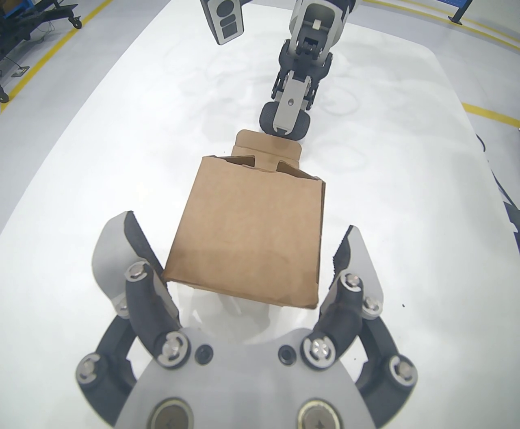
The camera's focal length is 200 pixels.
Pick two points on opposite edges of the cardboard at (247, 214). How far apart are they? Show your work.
Actual size: about 7.6 cm
Endpoints: (187, 201), (320, 231)
Size in the image = sqrt((320 - 187)^2 + (231 - 201)^2) = 136 px
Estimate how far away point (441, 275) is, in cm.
18.9
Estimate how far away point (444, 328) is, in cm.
16.9
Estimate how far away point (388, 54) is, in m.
0.36
